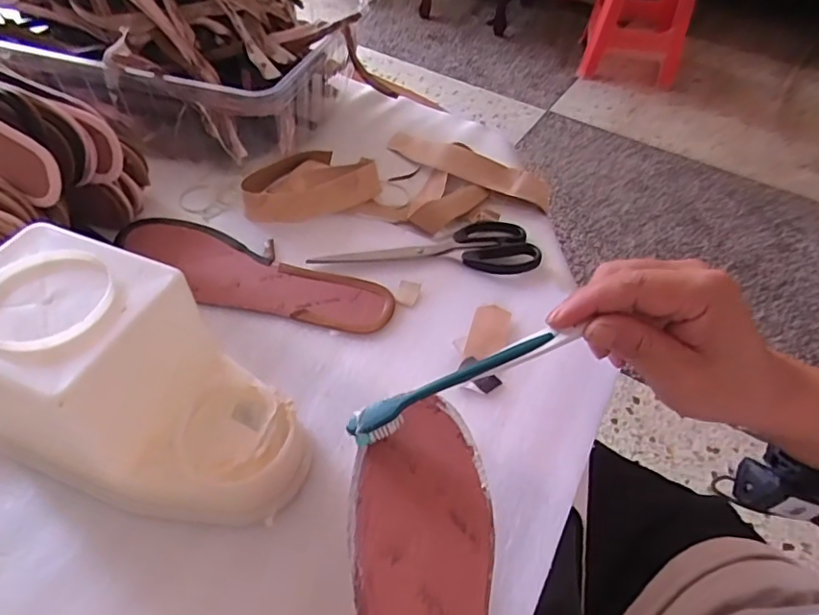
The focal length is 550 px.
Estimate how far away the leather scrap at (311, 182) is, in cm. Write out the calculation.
Edge pixels: (242, 201), (377, 169)
Real span parallel to the image plane ≈ 13.3 cm
Span in the image = √((377 − 242)² + (201 − 169)²) = 139 px
Depth = focal length × real span ÷ span in the image = 550 × 13.3 ÷ 139 = 52.6 cm
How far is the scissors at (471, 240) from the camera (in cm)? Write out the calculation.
Edge pixels: (311, 258), (531, 270)
Real span parallel to the image plane ≈ 19.5 cm
Span in the image = √((531 − 311)² + (270 − 258)²) = 220 px
Depth = focal length × real span ÷ span in the image = 550 × 19.5 ÷ 220 = 48.8 cm
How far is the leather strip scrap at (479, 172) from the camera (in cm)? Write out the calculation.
Edge pixels: (390, 138), (550, 199)
Real span parallel to the image plane ≈ 17.7 cm
Span in the image = √((550 − 390)² + (199 − 138)²) = 171 px
Depth = focal length × real span ÷ span in the image = 550 × 17.7 ÷ 171 = 56.9 cm
